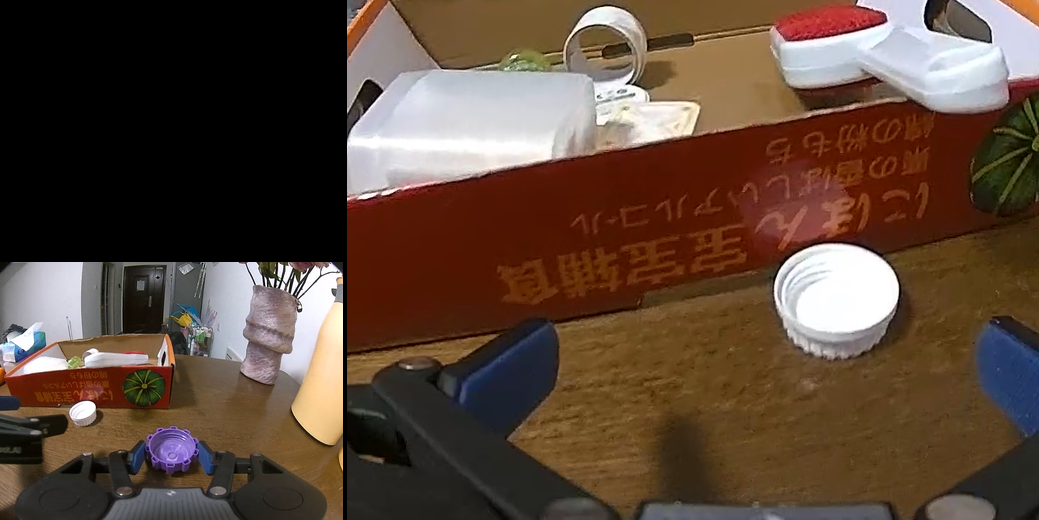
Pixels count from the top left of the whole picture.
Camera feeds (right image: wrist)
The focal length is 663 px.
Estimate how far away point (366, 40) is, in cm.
30.4
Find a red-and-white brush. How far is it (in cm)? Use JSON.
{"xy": [888, 62], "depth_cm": 21.9}
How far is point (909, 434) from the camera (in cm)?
18.6
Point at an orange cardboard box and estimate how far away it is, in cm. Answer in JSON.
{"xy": [685, 243], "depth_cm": 21.8}
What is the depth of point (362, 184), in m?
0.201
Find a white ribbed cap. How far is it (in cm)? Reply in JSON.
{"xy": [834, 300], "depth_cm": 21.4}
